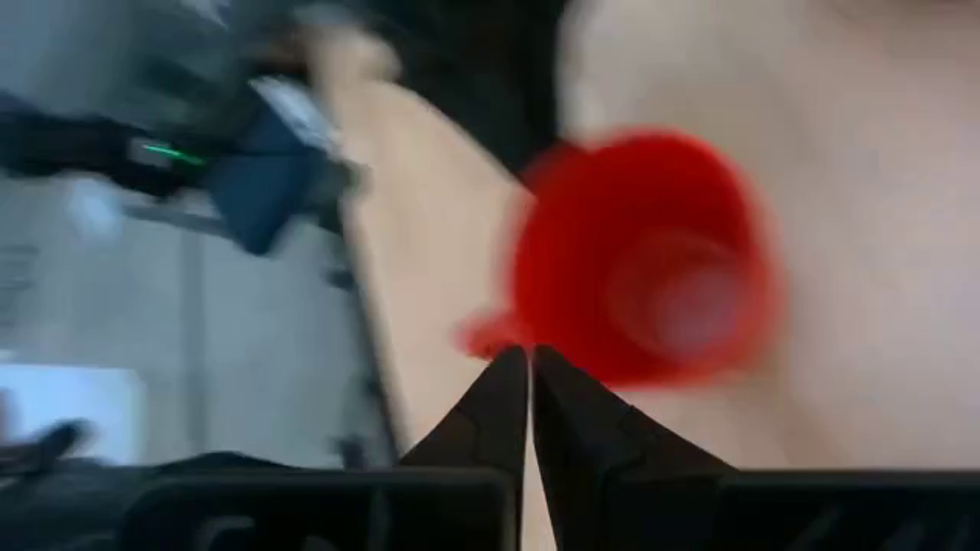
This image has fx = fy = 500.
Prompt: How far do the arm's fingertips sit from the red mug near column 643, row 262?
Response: Something like 5.4 in.

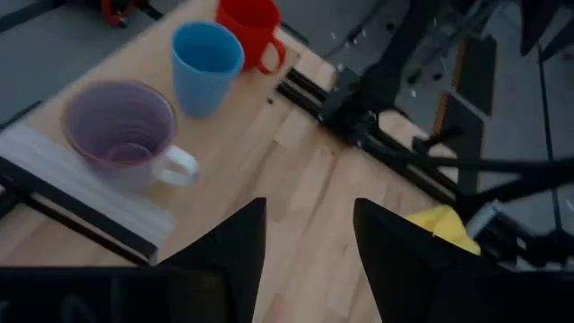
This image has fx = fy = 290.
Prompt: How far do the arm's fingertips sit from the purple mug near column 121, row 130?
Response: Something like 9.3 in.

